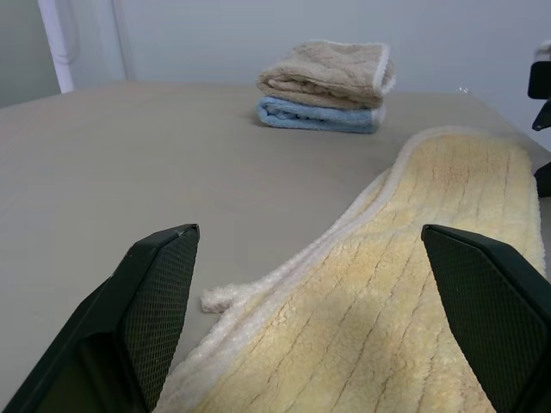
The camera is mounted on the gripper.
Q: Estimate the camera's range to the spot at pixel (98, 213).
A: ~244 mm.
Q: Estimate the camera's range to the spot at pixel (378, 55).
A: ~390 mm.
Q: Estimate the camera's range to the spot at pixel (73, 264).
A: ~197 mm.
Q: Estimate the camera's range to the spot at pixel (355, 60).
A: ~394 mm.
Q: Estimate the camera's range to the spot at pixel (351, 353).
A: ~129 mm.
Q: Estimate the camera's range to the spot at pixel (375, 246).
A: ~185 mm.
